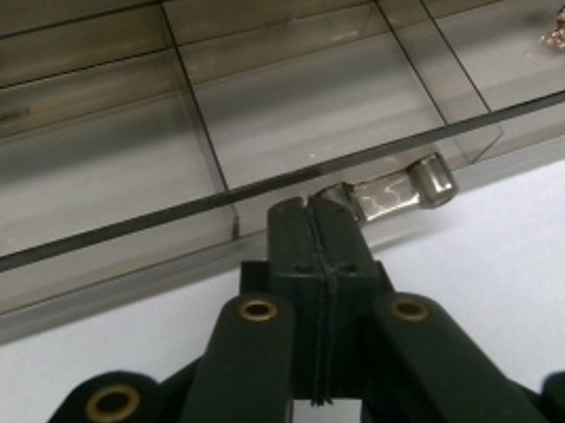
**Question:** Can you see the small metal handle?
**Answer:** yes

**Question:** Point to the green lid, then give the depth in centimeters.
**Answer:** I can't find the green lid in this picture.

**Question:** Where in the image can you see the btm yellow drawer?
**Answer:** This photo doesn't show any btm yellow drawer.

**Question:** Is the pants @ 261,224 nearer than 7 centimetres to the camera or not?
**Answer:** I'd need a view that shows the pants, and this one doesn't.

